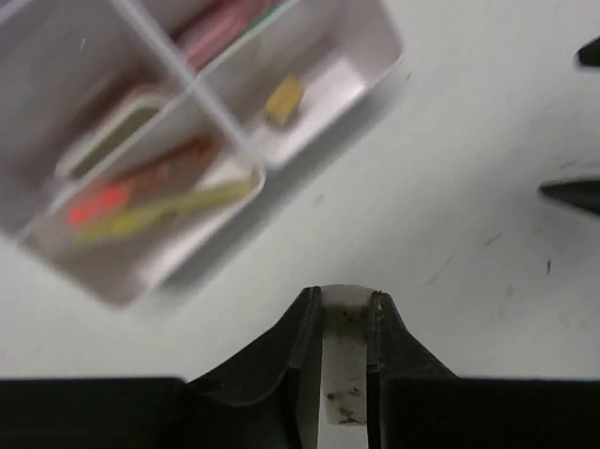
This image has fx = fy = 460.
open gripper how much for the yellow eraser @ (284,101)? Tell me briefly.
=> Looks like 1.5 cm.
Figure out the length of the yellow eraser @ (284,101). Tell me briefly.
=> Around 2.6 cm long.
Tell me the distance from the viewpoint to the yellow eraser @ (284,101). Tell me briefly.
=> Roughly 25.1 cm from the viewpoint.
